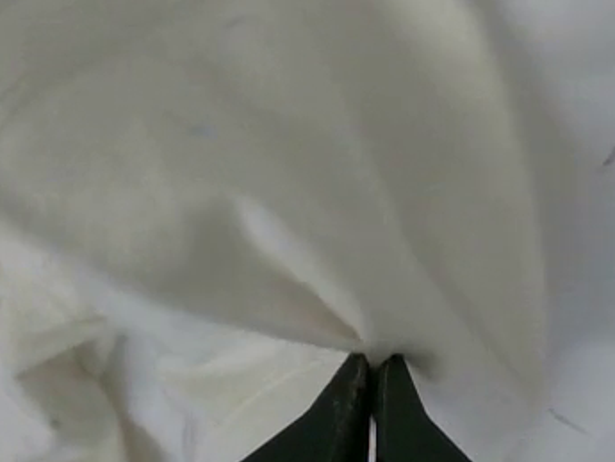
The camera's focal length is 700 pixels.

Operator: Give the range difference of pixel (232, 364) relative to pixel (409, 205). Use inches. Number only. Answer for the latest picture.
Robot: 2.0
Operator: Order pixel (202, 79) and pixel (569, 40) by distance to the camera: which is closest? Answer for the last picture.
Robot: pixel (569, 40)
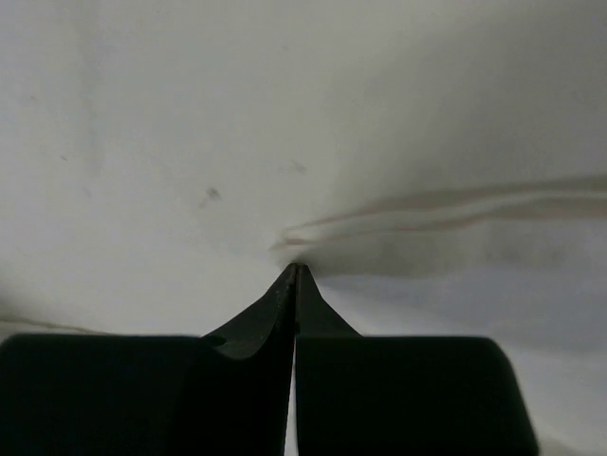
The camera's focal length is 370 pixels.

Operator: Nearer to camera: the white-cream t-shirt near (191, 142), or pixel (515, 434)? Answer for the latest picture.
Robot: pixel (515, 434)
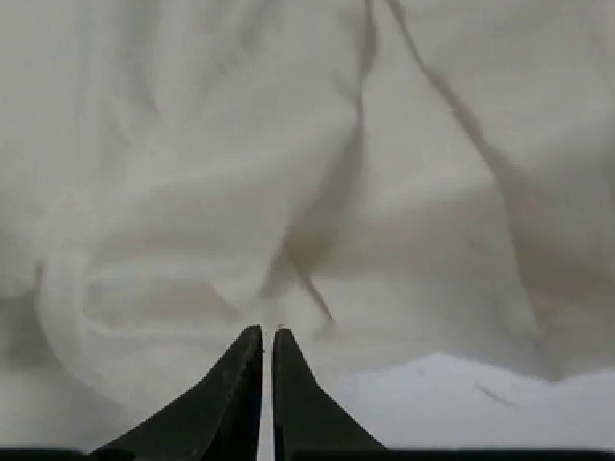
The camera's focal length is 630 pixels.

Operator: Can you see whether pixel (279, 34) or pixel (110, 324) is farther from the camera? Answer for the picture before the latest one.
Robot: pixel (110, 324)
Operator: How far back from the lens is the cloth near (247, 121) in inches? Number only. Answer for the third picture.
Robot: 9.4
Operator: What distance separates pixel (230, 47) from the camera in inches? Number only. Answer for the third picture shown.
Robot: 9.2
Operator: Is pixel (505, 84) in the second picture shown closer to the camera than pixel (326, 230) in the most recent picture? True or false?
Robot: True.
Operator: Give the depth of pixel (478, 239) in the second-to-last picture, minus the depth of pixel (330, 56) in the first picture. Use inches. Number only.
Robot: -3.3
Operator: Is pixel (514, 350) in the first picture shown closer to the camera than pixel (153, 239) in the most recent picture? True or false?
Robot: True.
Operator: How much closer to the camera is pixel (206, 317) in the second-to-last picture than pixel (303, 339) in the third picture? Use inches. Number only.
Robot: 1.4
